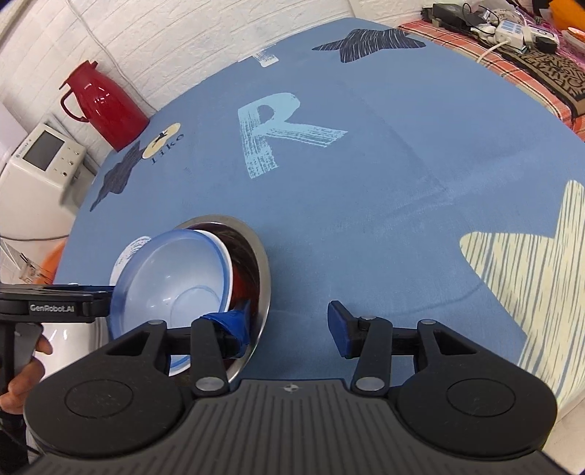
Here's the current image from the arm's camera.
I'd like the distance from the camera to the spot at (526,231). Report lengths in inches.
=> About 5.8 inches.
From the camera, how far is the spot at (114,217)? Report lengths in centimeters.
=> About 41.4 centimeters.
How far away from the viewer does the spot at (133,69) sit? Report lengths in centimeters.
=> About 58.5 centimeters.
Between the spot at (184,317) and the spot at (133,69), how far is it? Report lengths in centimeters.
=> About 79.4 centimeters.
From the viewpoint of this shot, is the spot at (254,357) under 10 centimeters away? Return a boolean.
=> False
